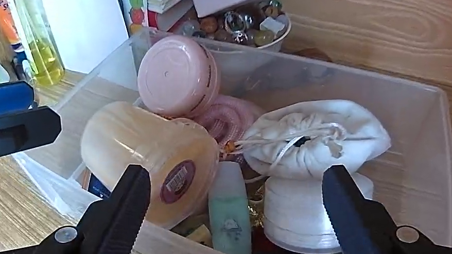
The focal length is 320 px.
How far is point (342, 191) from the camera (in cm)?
9.3
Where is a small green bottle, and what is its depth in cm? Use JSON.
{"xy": [232, 208], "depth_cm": 18.7}
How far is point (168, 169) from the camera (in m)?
0.16
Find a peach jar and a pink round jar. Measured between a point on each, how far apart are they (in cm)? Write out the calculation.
Peach jar: at (147, 152), depth ≈ 15.2 cm
Pink round jar: at (178, 69), depth ≈ 22.5 cm
Difference across the image ≈ 4.6 cm
Depth difference = 22.5 - 15.2 = 7.3 cm
Straight-line distance = √(difference across the image² + depth difference²) = √(4.6² + 7.3²) = 8.6 cm
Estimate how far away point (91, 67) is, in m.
0.35
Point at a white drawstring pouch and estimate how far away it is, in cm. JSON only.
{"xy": [317, 141], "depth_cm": 18.0}
